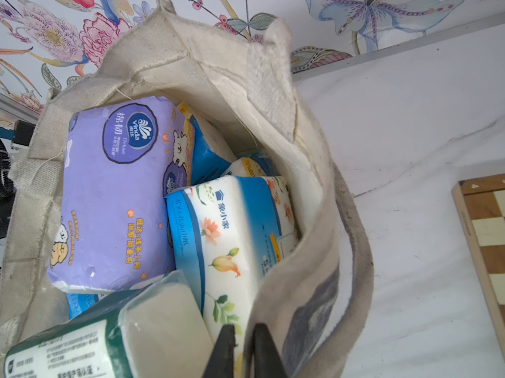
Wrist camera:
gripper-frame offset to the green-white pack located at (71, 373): Left by 9 cm, down by 4 cm, forward by 1 cm
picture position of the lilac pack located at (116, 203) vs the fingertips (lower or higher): Higher
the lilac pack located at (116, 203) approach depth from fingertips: 9 cm
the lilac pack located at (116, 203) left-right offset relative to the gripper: Left by 9 cm
